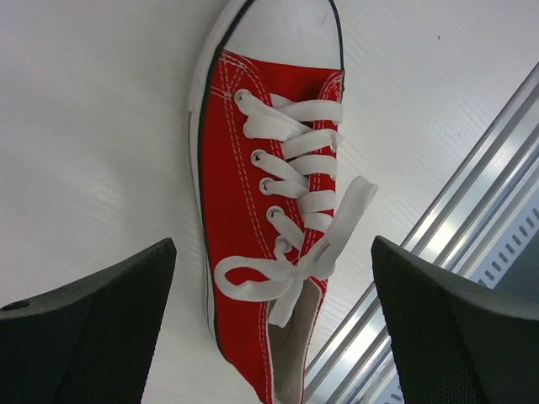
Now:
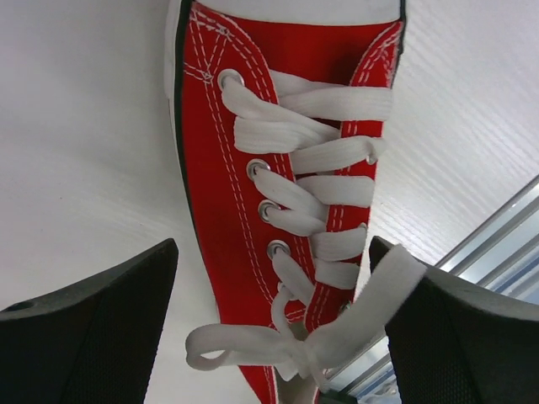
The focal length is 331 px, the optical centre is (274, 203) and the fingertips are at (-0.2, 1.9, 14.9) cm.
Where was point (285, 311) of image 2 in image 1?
[284, 255]
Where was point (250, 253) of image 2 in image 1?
[253, 220]
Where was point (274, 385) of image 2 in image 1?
[269, 353]
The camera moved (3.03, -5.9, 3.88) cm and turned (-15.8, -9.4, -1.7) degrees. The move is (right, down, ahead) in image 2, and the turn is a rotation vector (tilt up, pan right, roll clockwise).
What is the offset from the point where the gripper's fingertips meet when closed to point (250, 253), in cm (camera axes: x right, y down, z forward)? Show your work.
Match in image 1: (253, 220)
Lens distortion: small
With the camera's turn undone = (253, 220) rotated by (15.8, 9.4, 1.7) degrees = (309, 127)
Disparity in y = 127 − 253 = -126 px
Pixels from centre = 127 − 203 = -76 px
Depth = (focal length × move down − pixels from centre × move ahead) ÷ disparity = (331 × (-5.9) − (-76) × 3.88) ÷ (-126) = (-1952.9 − (-294.88)) ÷ (-126) = -1658.02 ÷ (-126) = 13.2 cm
Right of the camera = (x − centre x) × depth ÷ focal length = (250 − 274) × 13.2 ÷ 331 = -1.0 cm
Down from the camera = (y − centre y) × depth ÷ focal length = (253 − 203) × 13.2 ÷ 331 = 2.0 cm
From the fingertips = (right, down, depth) − fingertips = (-1.0, 2.0, 13.2) − (-0.2, 1.9, 14.9) = (-0.8, 0.1, -1.7) cm
Between the fingers? maybe
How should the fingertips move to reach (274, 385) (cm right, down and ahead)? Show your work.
Match in image 1: (269, 353)
Lens distortion: small
With the camera's turn undone = (269, 353) rotated by (15.8, 9.4, 1.7) degrees = (319, 254)
Disparity in y = 254 − 385 = -131 px
Pixels from centre = 254 − 203 = 51 px
Depth = (focal length × move down − pixels from centre × move ahead) ÷ disparity = (331 × (-5.9) − 51 × 3.88) ÷ (-131) = (-1952.9 − 197.88) ÷ (-131) = -2150.78 ÷ (-131) = 16.4 cm
Right of the camera = (x − centre x) × depth ÷ focal length = (274 − 274) × 16.4 ÷ 331 = 0.0 cm
Down from the camera = (y − centre y) × depth ÷ focal length = (385 − 203) × 16.4 ÷ 331 = 9.0 cm
From the fingertips = (right, down, depth) − fingertips = (0.0, 9.0, 16.4) − (-0.2, 1.9, 14.9) = (0.2, 7.1, 1.5) cm
Between the fingers? no
